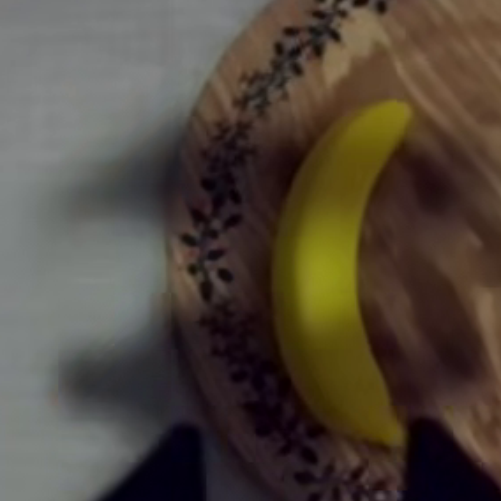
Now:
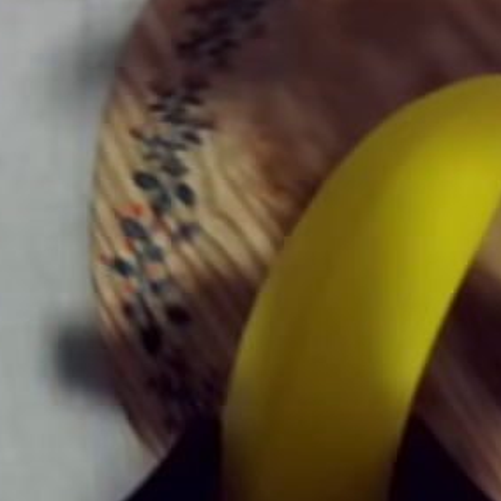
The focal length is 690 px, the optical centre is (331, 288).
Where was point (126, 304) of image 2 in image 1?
[187, 267]
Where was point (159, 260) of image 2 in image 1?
[213, 239]
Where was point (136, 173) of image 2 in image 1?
[202, 180]
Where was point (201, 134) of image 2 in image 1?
[247, 160]
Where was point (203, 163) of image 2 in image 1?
[247, 178]
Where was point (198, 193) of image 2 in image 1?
[242, 197]
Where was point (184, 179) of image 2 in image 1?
[234, 187]
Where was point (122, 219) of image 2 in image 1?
[190, 210]
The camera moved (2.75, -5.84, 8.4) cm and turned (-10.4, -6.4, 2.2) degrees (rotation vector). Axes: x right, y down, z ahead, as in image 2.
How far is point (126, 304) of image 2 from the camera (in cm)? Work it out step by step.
In image 1: (187, 267)
Lens distortion: too large to triangulate
Depth ≈ 17.9 cm
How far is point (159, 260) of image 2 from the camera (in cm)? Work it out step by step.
In image 1: (213, 239)
Lens distortion: small
Corrected for the turn = (213, 239) rotated by (10.4, 6.4, -2.2) degrees = (285, 115)
Disparity in y = 115 - 260 = -145 px
Pixels from centre = 115 - 288 = -173 px
Depth = (focal length × move down - pixels from centre × move ahead) / disparity = (690 × (-5.84) - (-173) × 8.4) / (-145) = (-4029.6 - (-1453.2)) / (-145) = -2576.4 / (-145) = 17.8 cm
